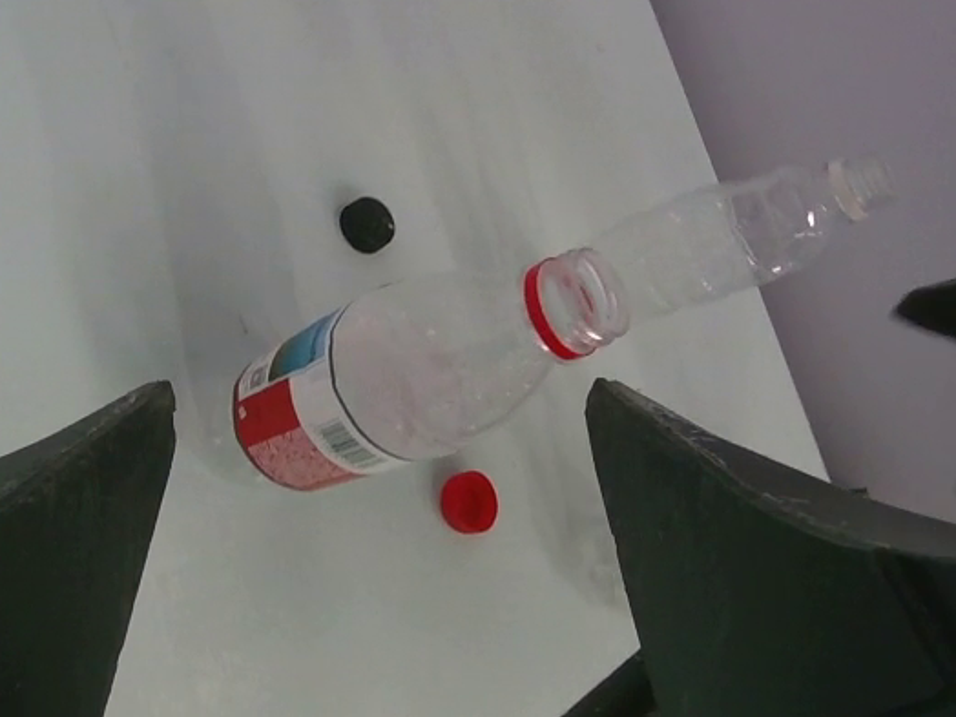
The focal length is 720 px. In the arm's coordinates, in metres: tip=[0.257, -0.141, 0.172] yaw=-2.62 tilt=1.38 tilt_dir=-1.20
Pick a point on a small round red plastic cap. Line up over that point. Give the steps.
Small round red plastic cap: pixel (467, 500)
Going straight down, the gripper lands at: (113, 511)
Offset right in the image ≈ 0.183 m
Offset up in the image ≈ 0.025 m
Image right, in the arm's axes = (cos(yaw), sin(yaw)) = (cos(-2.62), sin(-2.62)) = (-0.867, -0.498)
Image up, in the arm's axes = (-sin(yaw), cos(yaw)) = (0.498, -0.867)
Move = offset right × image right + offset up × image up = 0.183 × (-0.867, -0.498) + 0.025 × (0.498, -0.867) = (-0.146, -0.113) m
Target = tip + move = (0.257, -0.141) + (-0.146, -0.113) = (0.111, -0.254) m
Length of the move = √((-0.146)² + (-0.113)²) = 0.185 m
Lined up before moving (within 0.02 m)? 0.185 ≥ 0.02, so no
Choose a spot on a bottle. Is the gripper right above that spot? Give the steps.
Bottle: pixel (400, 376)
Going straight down, the gripper lands at: (113, 511)
Offset right in the image ≈ 0.052 m
Offset up in the image ≈ 0.034 m
Image right, in the arm's axes = (cos(yaw), sin(yaw)) = (cos(-2.62), sin(-2.62)) = (-0.867, -0.498)
Image up, in the arm's axes = (-sin(yaw), cos(yaw)) = (0.498, -0.867)
Move = offset right × image right + offset up × image up = 0.052 × (-0.867, -0.498) + 0.034 × (0.498, -0.867) = (-0.028, -0.055) m
Target = tip + move = (0.257, -0.141) + (-0.028, -0.055) = (0.229, -0.196) m
Length of the move = √((-0.028)² + (-0.055)²) = 0.062 m
Lined up (within 0.02 m)? 0.062 ≥ 0.02, so no
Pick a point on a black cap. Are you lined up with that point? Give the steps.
Black cap: pixel (367, 221)
Going straight down, the gripper lands at: (113, 511)
Offset right in the image ≈ 0.105 m
Offset up in the image ≈ 0.162 m
Image right, in the arm's axes = (cos(yaw), sin(yaw)) = (cos(-2.62), sin(-2.62)) = (-0.867, -0.498)
Image up, in the arm's axes = (-sin(yaw), cos(yaw)) = (0.498, -0.867)
Move = offset right × image right + offset up × image up = 0.105 × (-0.867, -0.498) + 0.162 × (0.498, -0.867) = (-0.010, -0.193) m
Target = tip + move = (0.257, -0.141) + (-0.010, -0.193) = (0.247, -0.334) m
Length of the move = √((-0.010)² + (-0.193)²) = 0.193 m
Lined up (within 0.02 m)? 0.193 ≥ 0.02, so no
